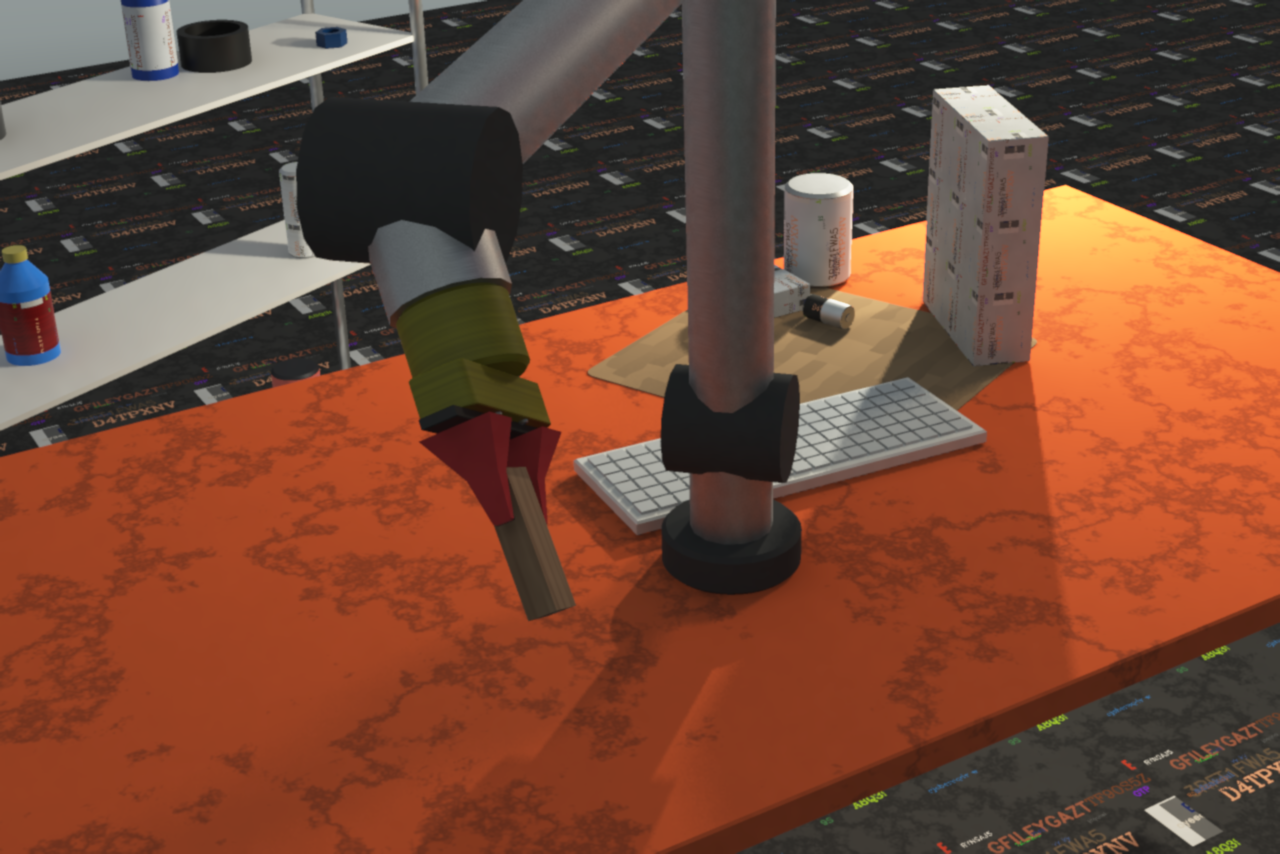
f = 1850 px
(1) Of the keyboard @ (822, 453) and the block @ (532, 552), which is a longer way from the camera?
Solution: The keyboard
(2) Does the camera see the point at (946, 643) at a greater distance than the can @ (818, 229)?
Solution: Nope
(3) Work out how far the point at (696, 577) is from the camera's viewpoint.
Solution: 1.48 m
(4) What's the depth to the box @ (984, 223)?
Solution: 1.78 m
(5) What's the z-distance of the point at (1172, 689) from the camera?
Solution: 2.77 m
